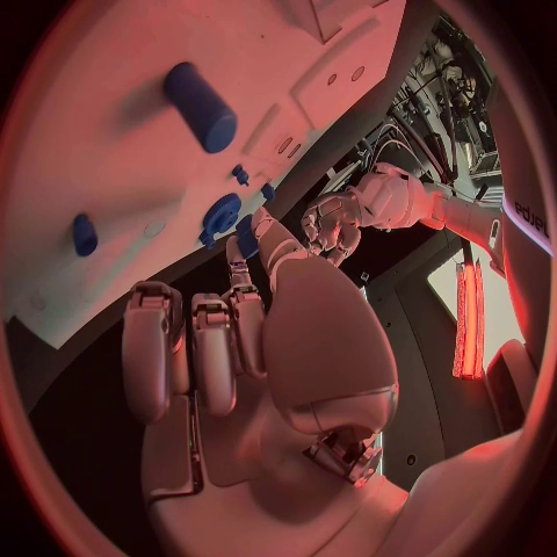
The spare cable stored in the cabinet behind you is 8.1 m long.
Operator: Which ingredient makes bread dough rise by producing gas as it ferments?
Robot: Yeast.
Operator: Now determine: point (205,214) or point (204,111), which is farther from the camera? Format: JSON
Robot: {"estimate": "point (205,214)"}
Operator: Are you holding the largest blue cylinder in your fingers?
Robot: No, it's on the white panel.
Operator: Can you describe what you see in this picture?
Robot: A robot hand is reaching with its fingertips toward a pale panel with blue pegs and other blue parts on it, while another robot hand is visible behind it under reddish light.
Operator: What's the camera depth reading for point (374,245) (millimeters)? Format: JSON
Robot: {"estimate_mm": 2330}
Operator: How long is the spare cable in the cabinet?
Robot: The spare cable is 8.1 m long.
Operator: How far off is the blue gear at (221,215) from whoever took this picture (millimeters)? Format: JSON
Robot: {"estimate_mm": 191}
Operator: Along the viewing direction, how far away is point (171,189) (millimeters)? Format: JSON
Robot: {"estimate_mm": 100}
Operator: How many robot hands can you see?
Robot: Two.
